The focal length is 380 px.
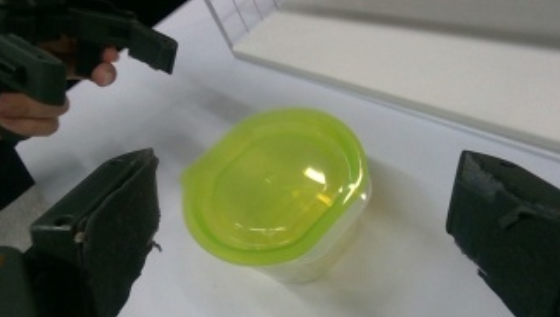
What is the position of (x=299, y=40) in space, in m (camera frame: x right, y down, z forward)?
(0.020, -0.119, 0.380)

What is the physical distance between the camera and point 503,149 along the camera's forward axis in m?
0.241

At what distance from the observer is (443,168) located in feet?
0.812

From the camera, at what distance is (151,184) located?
8.8 cm

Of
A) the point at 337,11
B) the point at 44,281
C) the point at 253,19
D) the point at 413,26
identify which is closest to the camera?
the point at 44,281

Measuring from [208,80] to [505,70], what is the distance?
0.930 feet

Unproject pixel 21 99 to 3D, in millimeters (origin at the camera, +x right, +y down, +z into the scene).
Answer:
(-180, -41, 251)

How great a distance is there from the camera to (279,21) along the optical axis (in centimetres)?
42.2

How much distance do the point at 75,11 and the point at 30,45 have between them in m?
0.073

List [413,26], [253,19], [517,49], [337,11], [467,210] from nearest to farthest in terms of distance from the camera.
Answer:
[467,210]
[517,49]
[413,26]
[337,11]
[253,19]

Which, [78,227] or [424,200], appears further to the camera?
[424,200]

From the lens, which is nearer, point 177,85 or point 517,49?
point 517,49

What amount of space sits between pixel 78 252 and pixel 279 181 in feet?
0.502

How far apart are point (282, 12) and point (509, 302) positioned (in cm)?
40.5

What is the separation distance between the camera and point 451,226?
97 mm

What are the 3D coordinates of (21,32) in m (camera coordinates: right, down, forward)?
(-0.158, -0.077, 0.221)

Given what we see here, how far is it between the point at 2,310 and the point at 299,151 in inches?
6.82

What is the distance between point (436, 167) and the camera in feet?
0.819

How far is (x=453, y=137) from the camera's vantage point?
0.260m

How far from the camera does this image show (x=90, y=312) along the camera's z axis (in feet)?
0.215

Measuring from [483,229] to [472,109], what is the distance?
0.193 metres

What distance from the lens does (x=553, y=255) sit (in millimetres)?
68

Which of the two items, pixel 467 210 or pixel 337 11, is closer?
pixel 467 210
